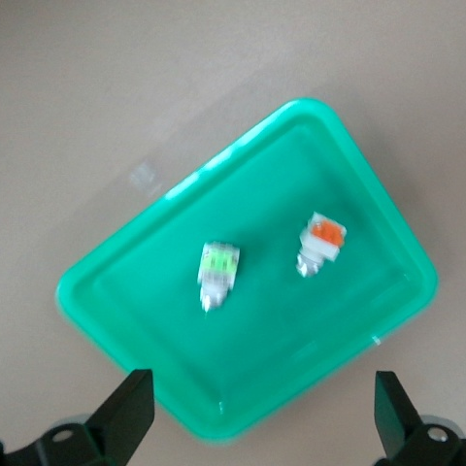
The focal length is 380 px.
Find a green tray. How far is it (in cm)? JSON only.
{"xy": [267, 341], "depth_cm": 44.0}
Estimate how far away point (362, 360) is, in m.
0.462
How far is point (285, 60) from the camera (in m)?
0.361
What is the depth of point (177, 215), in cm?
39.0
